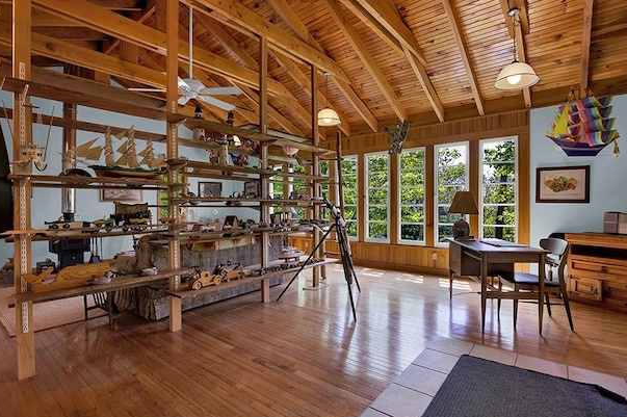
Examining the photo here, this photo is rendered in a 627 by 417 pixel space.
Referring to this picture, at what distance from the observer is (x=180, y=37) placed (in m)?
5.76

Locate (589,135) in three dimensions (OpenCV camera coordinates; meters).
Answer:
(3.88, -1.03, 4.35)

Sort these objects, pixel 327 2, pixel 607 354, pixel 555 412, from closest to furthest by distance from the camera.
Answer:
1. pixel 555 412
2. pixel 607 354
3. pixel 327 2

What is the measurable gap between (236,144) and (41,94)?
2.41 metres

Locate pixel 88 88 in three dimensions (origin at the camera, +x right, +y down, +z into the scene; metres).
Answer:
(-2.31, -1.23, 3.27)

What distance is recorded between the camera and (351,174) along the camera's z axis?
7.32 meters

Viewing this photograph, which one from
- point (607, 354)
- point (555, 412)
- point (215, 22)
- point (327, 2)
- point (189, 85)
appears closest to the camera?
point (555, 412)

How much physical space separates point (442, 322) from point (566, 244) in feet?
5.21

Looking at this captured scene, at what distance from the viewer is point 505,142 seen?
5.37 m

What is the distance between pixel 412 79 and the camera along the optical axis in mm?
5535

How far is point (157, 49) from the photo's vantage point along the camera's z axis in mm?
4440

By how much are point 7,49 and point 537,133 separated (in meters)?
8.59

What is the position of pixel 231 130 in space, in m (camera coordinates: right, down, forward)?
(-0.99, -0.94, 3.82)

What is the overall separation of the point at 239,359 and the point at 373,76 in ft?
15.5

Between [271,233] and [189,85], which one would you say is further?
[271,233]

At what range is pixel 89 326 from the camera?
3.56 metres

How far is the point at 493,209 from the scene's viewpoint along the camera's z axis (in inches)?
215

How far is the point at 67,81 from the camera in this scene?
2947 mm

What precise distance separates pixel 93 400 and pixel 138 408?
369 millimetres

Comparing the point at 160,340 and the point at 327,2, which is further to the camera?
the point at 327,2

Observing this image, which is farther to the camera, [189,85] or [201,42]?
[201,42]

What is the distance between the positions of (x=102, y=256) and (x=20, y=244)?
5103 millimetres

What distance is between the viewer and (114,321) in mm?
3686
